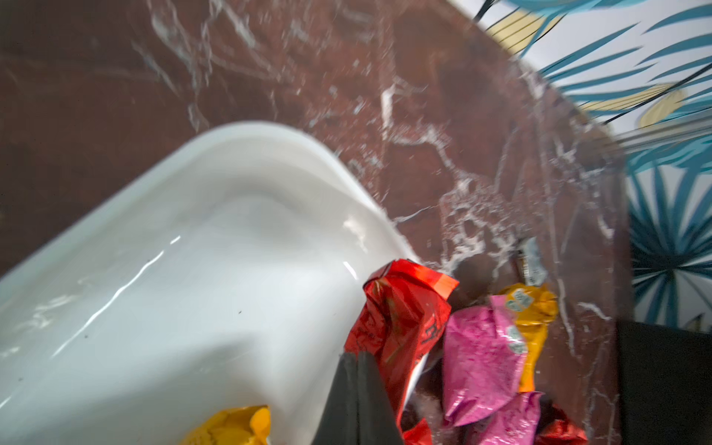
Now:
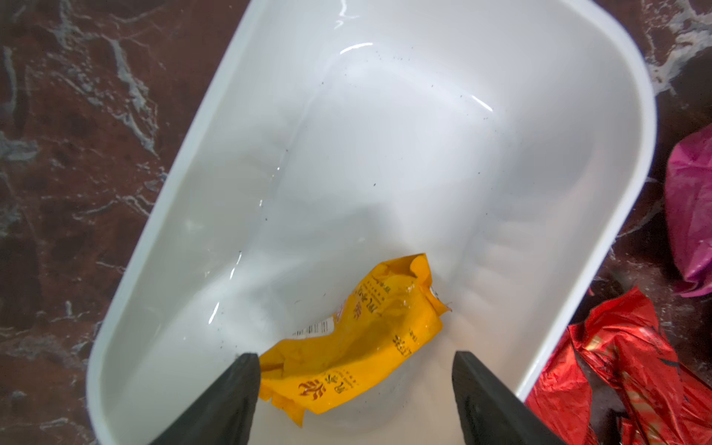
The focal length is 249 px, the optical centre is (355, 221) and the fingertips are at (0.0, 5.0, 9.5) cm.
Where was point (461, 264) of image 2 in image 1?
[303, 401]
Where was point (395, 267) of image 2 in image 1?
[235, 417]
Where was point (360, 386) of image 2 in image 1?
out of view
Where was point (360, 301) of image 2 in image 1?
out of view
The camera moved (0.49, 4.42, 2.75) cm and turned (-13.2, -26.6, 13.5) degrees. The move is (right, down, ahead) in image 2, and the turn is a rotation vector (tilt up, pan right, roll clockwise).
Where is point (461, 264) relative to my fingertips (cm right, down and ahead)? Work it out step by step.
In image 1: (303, 401)
Lens distortion: small, but non-square pixels can throw off triangulation
Depth by eye ≈ 16.2 cm
Right of the camera ≈ 6.9 cm
Down from the camera ≈ 2.6 cm
Offset = (right, down, depth) - fingertips = (6.9, 2.6, 16.2) - (0.0, 5.0, 9.5) = (6.9, -2.4, 6.7) cm
Would the fingertips close on that exact spot? no
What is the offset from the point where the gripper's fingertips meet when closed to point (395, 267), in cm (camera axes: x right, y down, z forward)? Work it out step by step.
In image 1: (235, 417)
Lens distortion: small, but non-square pixels can throw off triangulation
Depth by eye ≈ 12.7 cm
Right of the camera ≈ 2.0 cm
Down from the camera ≈ 2.2 cm
Offset = (right, down, depth) - fingertips = (2.0, 2.2, 12.7) - (0.0, 5.0, 9.5) = (2.0, -2.8, 3.2) cm
Would the fingertips close on that exact spot? no
